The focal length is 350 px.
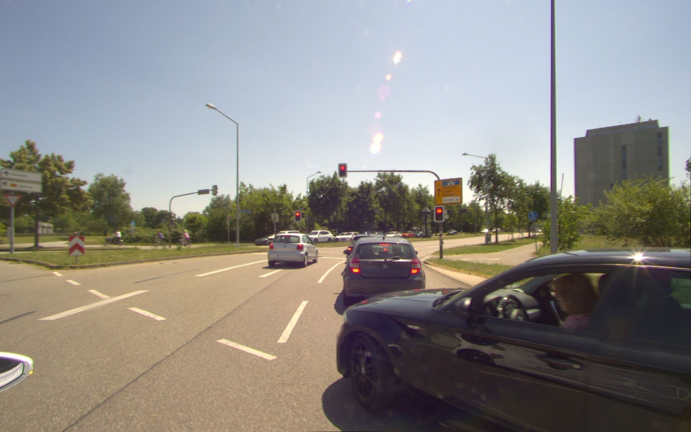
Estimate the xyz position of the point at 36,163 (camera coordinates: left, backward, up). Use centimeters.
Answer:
(2913, -3329, 533)

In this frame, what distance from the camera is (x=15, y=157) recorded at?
3387cm

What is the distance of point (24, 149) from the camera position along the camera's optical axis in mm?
34950

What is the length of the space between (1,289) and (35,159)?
118 feet

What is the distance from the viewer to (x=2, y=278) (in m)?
10.7

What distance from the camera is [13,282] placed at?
32.8 ft

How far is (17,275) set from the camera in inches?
442

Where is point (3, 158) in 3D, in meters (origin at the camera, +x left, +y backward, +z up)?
(33.25, -34.30, 6.01)

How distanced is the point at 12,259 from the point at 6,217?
121ft

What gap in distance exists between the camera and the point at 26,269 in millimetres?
12959

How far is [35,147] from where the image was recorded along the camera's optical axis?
3612cm

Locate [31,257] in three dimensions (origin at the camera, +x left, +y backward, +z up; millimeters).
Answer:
(13900, -15606, -1499)

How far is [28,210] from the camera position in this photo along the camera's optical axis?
36462 mm

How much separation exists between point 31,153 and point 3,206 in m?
5.67

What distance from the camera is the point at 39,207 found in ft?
118
